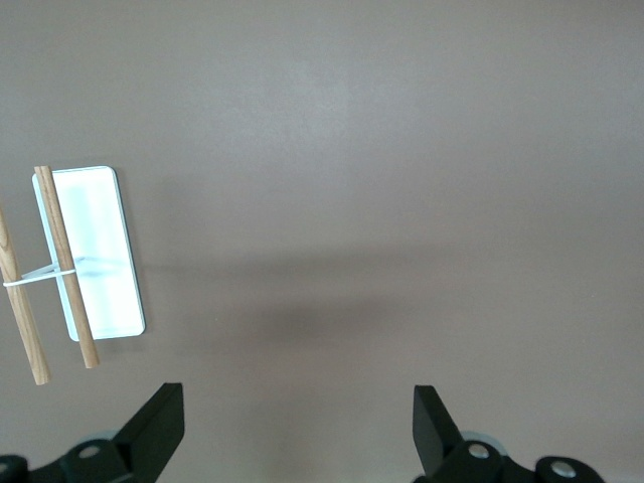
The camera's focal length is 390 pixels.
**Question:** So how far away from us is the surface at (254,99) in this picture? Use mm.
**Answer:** 500 mm

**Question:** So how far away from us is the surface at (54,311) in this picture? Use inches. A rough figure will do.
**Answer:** 22 in

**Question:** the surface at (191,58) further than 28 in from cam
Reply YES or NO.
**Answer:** NO

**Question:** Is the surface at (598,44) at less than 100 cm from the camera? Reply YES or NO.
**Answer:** YES

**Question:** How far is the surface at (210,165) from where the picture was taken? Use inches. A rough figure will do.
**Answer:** 20 in

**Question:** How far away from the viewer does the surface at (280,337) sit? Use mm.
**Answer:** 566 mm

